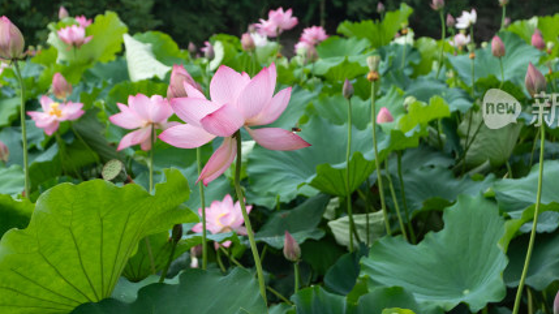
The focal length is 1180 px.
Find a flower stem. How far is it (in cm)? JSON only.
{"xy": [523, 274], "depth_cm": 194.7}
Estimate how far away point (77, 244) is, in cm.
168.5
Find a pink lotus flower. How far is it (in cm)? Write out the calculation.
Location: (232, 117)
Endpoints: (160, 138), (289, 99)
Span in pixels = sqrt((289 - 160)**2 + (138 - 99)**2) = 135 px
Physical span ~ 18.1 cm
Distance from the camera = focal length * physical span / span in pixels = 1180 * 18.1 / 135 = 158.2 cm
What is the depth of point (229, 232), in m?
2.319
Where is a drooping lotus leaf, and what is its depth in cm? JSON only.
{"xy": [71, 252], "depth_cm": 168.9}
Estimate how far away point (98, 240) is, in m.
1.709
